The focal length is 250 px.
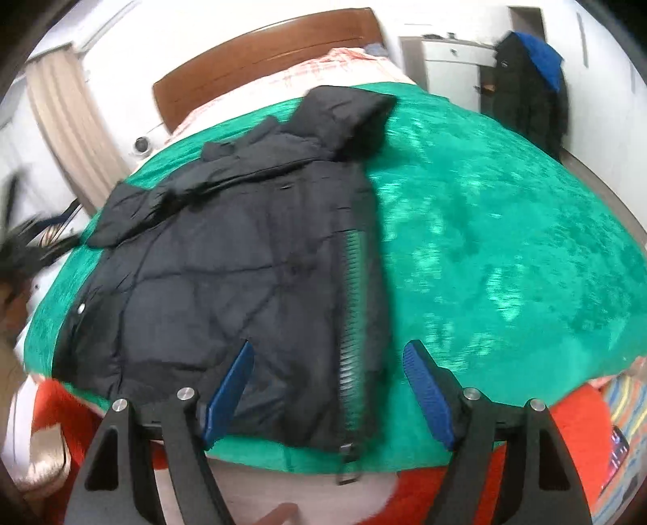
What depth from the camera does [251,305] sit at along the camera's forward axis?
164mm

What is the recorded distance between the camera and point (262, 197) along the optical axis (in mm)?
239

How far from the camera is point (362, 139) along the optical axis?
0.311 metres

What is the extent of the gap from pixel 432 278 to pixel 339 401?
0.118m

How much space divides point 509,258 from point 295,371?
0.195 m

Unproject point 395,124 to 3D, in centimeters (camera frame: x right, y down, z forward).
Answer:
(13.0, -28.6, 39.5)

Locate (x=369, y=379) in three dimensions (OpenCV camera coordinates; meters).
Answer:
(0.023, 0.056, 0.128)

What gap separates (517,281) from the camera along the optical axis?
16.3 cm

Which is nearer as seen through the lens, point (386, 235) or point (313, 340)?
point (313, 340)

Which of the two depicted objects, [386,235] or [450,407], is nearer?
[450,407]

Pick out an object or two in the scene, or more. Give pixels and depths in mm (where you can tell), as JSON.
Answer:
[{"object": "black quilted jacket", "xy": [227, 279], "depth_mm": 189}, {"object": "green bedspread", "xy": [506, 250], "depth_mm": 180}, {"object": "brown wooden headboard", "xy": [267, 53]}]

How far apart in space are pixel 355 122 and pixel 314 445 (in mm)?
347

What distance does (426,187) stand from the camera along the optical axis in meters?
0.259

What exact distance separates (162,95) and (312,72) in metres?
1.243

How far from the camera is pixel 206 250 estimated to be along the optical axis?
21.1 centimetres

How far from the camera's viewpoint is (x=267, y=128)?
1.608 ft

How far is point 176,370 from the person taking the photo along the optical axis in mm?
158

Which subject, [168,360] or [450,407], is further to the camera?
[168,360]
